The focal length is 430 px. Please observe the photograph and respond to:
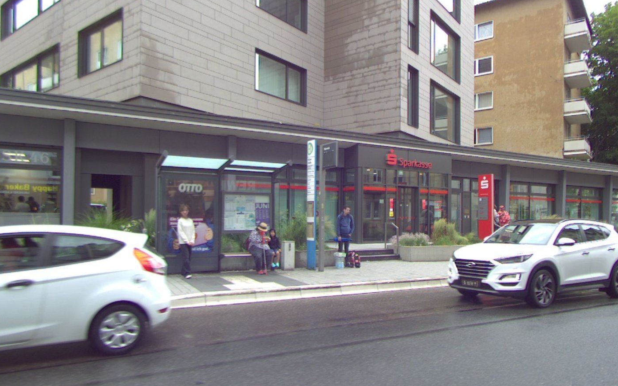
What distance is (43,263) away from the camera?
498 cm

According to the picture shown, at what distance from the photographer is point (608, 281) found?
29.9ft

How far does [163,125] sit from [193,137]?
1118 mm

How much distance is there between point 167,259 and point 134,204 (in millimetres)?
10260

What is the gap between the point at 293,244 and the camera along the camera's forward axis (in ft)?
42.6

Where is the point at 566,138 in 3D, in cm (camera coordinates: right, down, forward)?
(1864, -377, 3126)

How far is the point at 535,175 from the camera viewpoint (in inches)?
972

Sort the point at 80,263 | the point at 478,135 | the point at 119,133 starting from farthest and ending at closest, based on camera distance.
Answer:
the point at 478,135 > the point at 119,133 > the point at 80,263

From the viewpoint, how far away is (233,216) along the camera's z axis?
1126 centimetres

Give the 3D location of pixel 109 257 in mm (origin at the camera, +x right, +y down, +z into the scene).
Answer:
(-2576, 801, 5601)

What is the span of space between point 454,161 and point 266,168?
13.2m

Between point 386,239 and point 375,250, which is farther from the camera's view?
point 386,239

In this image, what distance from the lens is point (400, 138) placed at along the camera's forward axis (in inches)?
736

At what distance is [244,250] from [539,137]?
94.4 ft

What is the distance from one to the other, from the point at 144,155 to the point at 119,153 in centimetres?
82

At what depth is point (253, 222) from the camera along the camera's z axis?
1151 centimetres

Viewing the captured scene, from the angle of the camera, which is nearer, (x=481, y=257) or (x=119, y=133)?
(x=481, y=257)

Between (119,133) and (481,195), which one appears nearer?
(119,133)

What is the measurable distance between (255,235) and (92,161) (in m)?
6.85

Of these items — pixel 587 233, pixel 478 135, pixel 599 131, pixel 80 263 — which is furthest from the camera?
pixel 599 131

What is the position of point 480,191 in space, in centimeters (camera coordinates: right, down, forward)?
(690, -6, 1733)

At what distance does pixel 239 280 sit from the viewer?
9433 mm

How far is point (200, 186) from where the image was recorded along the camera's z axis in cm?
1080
